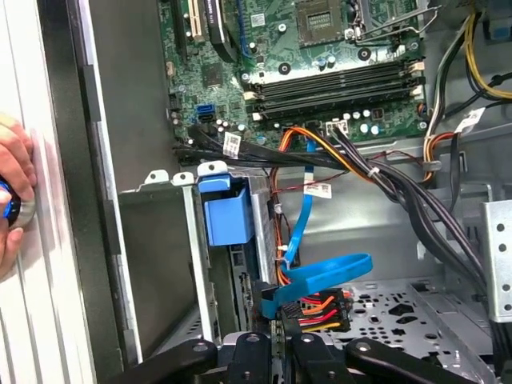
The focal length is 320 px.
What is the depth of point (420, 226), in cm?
20.6
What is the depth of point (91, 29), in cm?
17.6
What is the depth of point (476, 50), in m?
0.29
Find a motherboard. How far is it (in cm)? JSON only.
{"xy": [258, 68], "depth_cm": 31.2}
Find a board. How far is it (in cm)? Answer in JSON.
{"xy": [203, 79], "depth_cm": 32.2}
